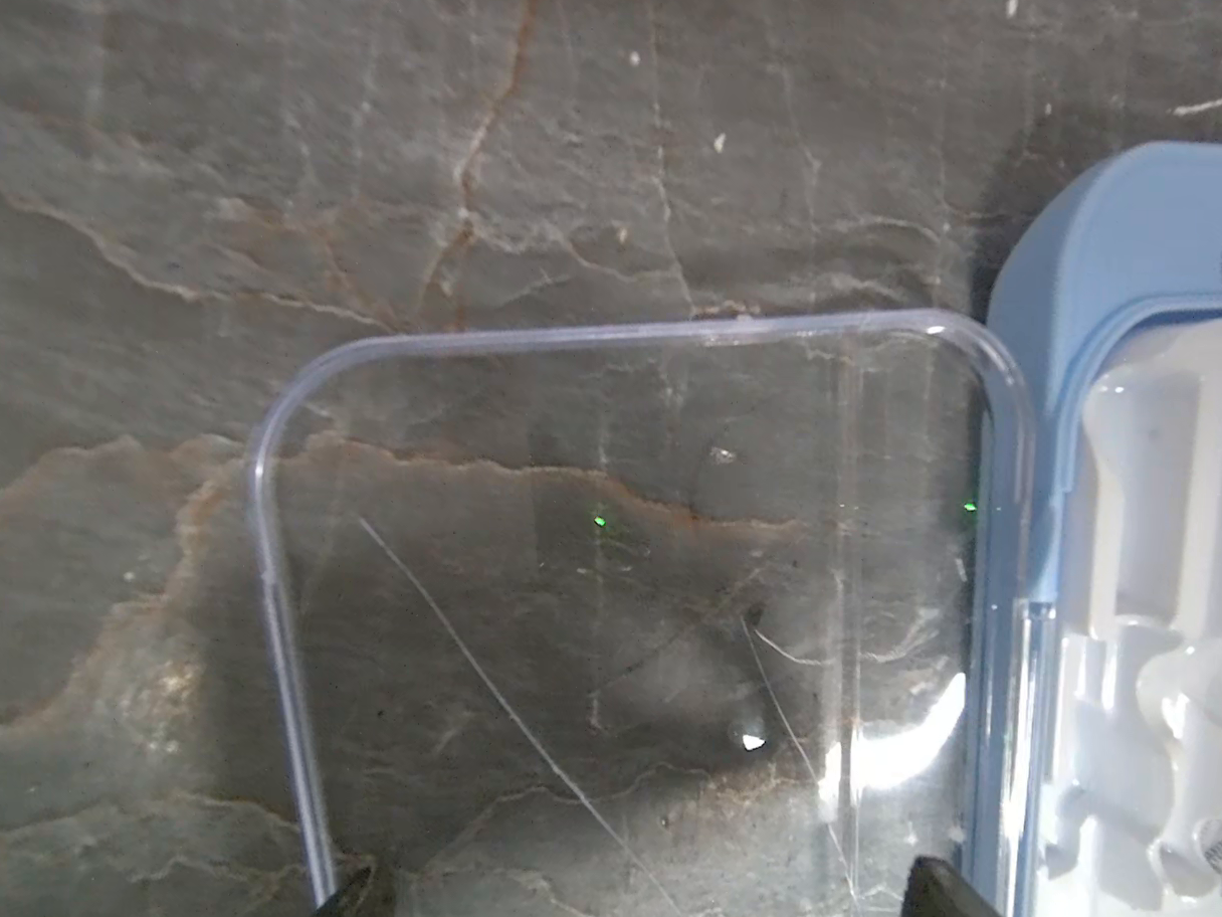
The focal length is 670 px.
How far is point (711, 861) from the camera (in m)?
0.113
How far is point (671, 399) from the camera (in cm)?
9.7
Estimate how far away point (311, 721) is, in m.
0.091
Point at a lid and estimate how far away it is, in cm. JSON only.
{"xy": [640, 564], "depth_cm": 10.0}
